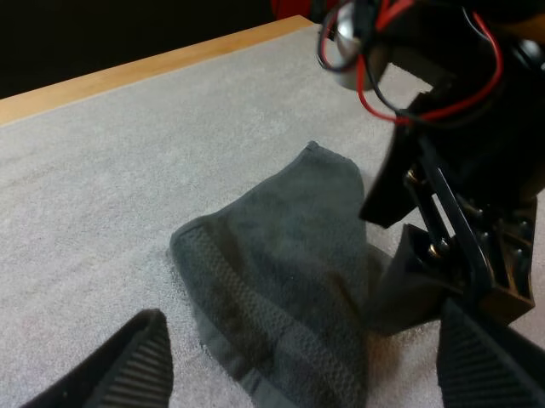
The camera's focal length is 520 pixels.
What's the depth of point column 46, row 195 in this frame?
Its depth is about 519 mm.
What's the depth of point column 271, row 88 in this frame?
Its depth is about 700 mm.
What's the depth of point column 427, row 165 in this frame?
Its depth is about 230 mm.
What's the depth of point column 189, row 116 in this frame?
Its depth is about 636 mm.
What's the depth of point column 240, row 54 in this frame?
Its depth is about 761 mm.
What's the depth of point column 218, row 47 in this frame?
Its depth is about 771 mm.
